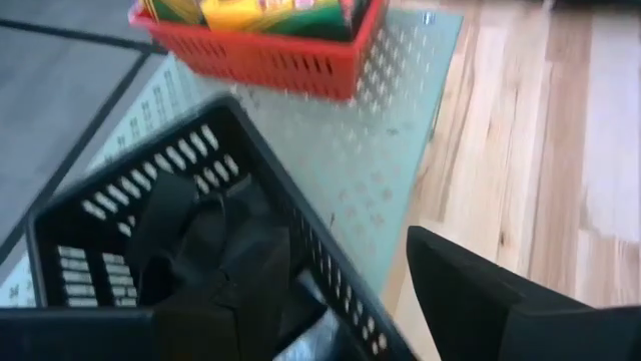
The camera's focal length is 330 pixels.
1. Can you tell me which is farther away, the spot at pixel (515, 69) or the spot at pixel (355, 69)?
The spot at pixel (515, 69)
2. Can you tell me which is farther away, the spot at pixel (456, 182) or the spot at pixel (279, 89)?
The spot at pixel (456, 182)
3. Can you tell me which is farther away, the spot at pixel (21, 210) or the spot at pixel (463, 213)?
The spot at pixel (21, 210)
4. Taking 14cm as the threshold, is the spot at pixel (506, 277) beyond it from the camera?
No
